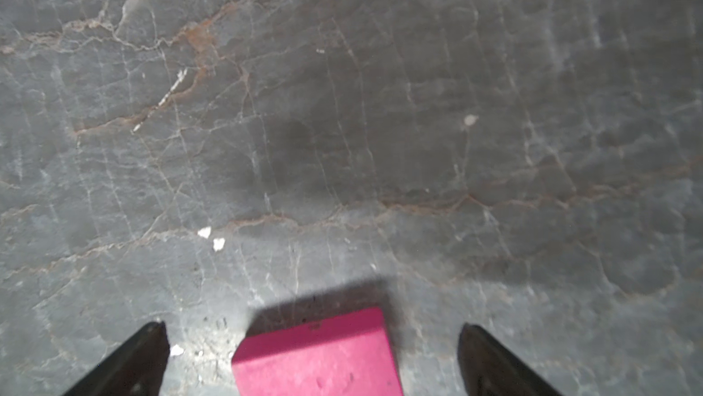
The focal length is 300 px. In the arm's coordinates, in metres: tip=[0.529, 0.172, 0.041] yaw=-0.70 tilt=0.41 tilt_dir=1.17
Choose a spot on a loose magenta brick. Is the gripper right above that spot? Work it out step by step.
Loose magenta brick: pixel (317, 372)
Going straight down, the gripper lands at: (327, 296)
Offset right in the picture: about -0.002 m
Offset up in the picture: about -0.020 m
Picture right, in the arm's axes = (cos(yaw), sin(yaw)) = (cos(-0.70), sin(-0.70)) = (0.765, -0.644)
Picture up, in the arm's axes = (-sin(yaw), cos(yaw)) = (0.644, 0.765)
Move = offset right * picture right + offset up * picture up = -0.002 * (0.765, -0.644) + (-0.020) * (0.644, 0.765) = (-0.014, -0.014) m
Goal = tip + move = (0.529, 0.172) + (-0.014, -0.014) = (0.515, 0.158) m
Length of the move = sqrt((-0.014)^2 + (-0.014)^2) = 0.01980 m
Lined up (within 0.02 m)? 0.01980 < 0.02, so yes
